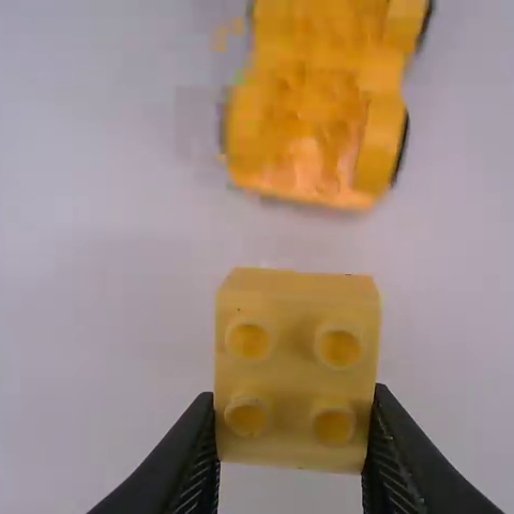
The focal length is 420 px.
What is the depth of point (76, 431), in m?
0.171
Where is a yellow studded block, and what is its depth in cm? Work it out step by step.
Pixel: (297, 334)
Edges: (286, 466), (301, 274)
Span in pixels = √((301 − 286)² + (466 − 274)²) = 193 px
Physical span ≈ 4.0 cm
Depth = focal length × physical span ÷ span in pixels = 420 × 4.0 ÷ 193 = 8.7 cm
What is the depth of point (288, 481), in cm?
16.5
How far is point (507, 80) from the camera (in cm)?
15.6
